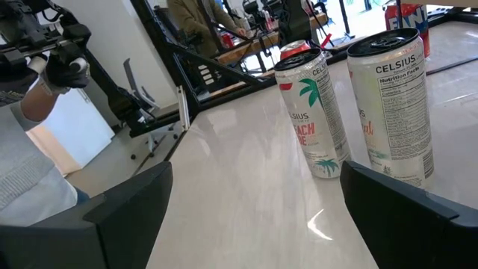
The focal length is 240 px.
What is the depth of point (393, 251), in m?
0.075
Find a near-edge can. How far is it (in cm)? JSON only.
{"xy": [302, 77], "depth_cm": 25.5}
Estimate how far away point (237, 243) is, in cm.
30.5
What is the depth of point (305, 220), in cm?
29.1
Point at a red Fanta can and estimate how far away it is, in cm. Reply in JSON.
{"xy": [414, 16], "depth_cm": 45.0}
